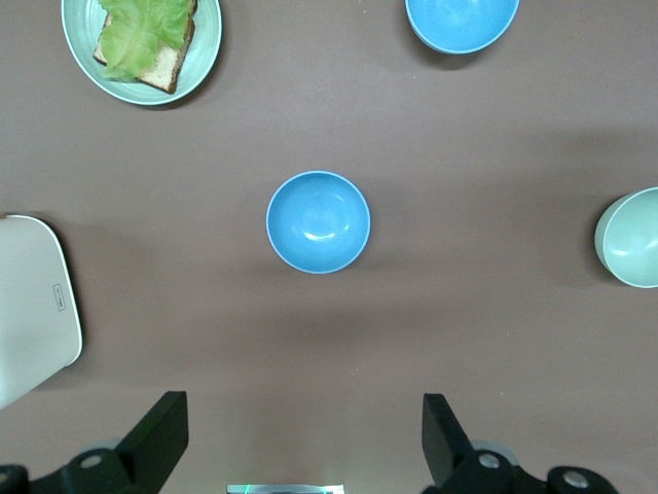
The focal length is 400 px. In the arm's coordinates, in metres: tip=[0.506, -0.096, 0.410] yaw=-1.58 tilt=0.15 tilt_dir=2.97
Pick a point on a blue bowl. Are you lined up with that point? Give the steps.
Blue bowl: at (319, 213)
Going straight down, the gripper lands at: (331, 229)
Offset right in the picture ≈ -0.016 m
Offset up in the picture ≈ 0.022 m
Picture right, in the arm's axes = (cos(yaw), sin(yaw)) = (cos(-1.58), sin(-1.58)) = (-0.009, -1.000)
Picture up, in the arm's axes = (-sin(yaw), cos(yaw)) = (1.000, -0.009)
Move = offset right × picture right + offset up × picture up = -0.016 × (-0.009, -1.000) + 0.022 × (1.000, -0.009) = (0.022, 0.016) m
New position = tip + move = (0.506, -0.096) + (0.022, 0.016) = (0.528, -0.080) m
Length of the move = √(0.022² + 0.016²) = 0.027 m
Lined up (within 0.02 m)? 0.027 ≥ 0.02, so no
